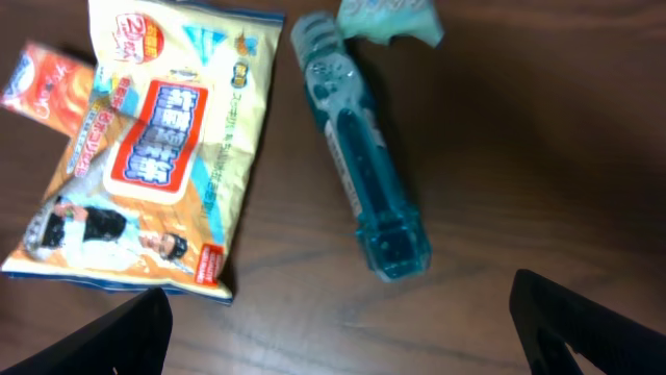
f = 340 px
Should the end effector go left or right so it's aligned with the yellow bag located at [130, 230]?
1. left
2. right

1

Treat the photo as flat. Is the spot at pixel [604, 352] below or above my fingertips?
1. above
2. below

2

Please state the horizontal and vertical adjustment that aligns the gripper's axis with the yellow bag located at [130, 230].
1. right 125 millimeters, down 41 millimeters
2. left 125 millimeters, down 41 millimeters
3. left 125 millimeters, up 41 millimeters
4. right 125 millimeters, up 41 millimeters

2

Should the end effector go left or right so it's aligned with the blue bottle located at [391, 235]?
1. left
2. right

2

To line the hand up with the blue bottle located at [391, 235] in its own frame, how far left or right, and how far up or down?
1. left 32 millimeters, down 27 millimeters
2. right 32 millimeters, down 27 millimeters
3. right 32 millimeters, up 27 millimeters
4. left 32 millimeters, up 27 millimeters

2

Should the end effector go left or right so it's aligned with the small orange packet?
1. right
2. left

2

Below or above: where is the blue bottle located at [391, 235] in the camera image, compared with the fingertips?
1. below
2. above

2

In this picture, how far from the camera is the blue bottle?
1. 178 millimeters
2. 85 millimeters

1

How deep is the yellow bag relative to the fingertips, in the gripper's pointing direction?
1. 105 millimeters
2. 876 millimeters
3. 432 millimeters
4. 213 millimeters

1

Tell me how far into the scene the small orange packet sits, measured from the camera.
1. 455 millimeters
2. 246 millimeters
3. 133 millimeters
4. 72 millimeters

2

